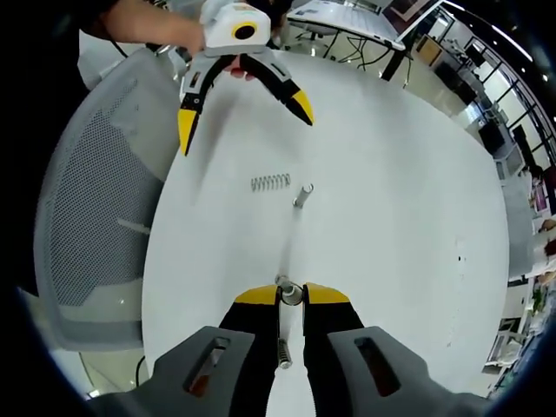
In terms of distance to the camera, which is greater: the point at (286, 215) or the point at (321, 109)?
(A) the point at (321, 109)
(B) the point at (286, 215)
Answer: A
distance camera the point at (226, 52)
(A) 310 mm
(B) 149 mm
(C) 71 mm
Answer: B
Which one is closer to the lens, the point at (373, 241) or the point at (345, 60), in this image?
(A) the point at (373, 241)
(B) the point at (345, 60)
Answer: A
